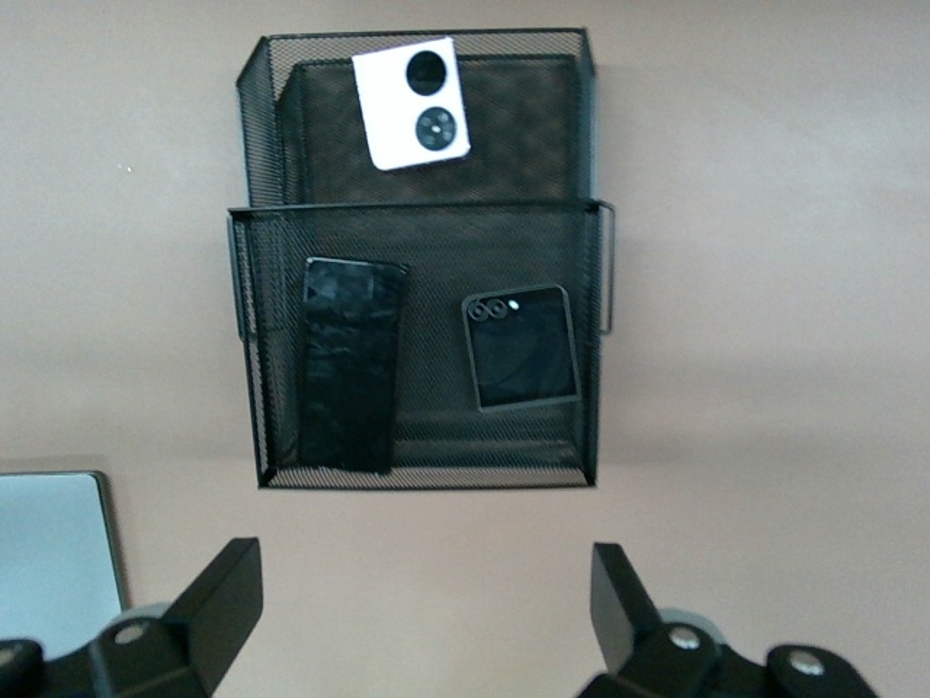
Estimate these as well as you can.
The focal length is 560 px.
Where along the depth axis is the lavender-white phone seen at (414, 102), counting from the camera? Answer in cm. Answer: 41.9 centimeters
longest dimension the long slim black slab
Answer in cm. Answer: 15.1 centimeters
is the small black flip phone seen at (522, 348) over 10 centimeters wide Answer: no
How far into the scene is the small black flip phone seen at (522, 348), counting from the camera? Answer in cm. Answer: 38.9 centimeters
Give your best guess for how wide the lavender-white phone seen at (414, 102) is. Answer in cm. Answer: 7.9 centimeters
I'd like to know the width of the long slim black slab. Answer in cm. Answer: 6.9 centimeters
need distance the small black flip phone seen at (522, 348) to the lavender-white phone seen at (414, 102)
Answer in cm. Answer: 20.2 centimeters
